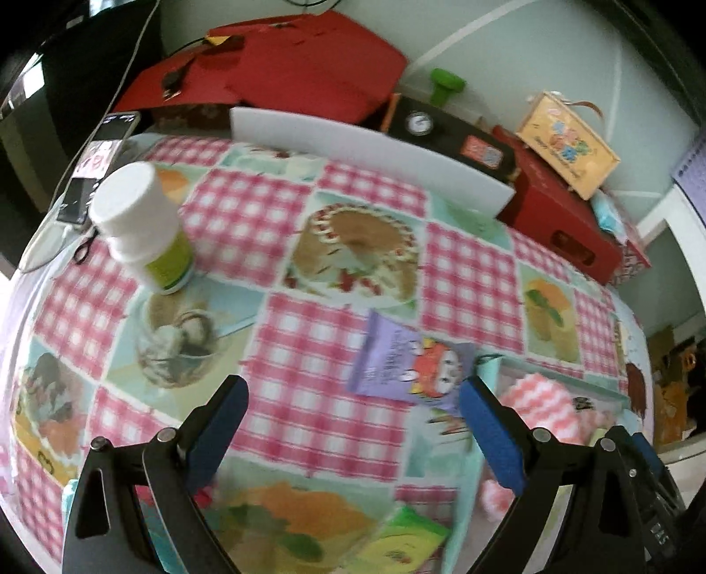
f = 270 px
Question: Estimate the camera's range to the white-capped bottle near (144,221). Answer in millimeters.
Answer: Roughly 118 mm.

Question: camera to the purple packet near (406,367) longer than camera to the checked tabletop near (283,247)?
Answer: nope

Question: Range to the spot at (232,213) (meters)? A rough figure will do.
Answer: I'd estimate 0.23 m.

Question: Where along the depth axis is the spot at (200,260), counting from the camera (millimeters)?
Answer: It's about 206 mm away.

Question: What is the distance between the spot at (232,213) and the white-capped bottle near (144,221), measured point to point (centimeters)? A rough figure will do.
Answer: approx 12 cm

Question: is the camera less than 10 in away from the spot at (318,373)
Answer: yep

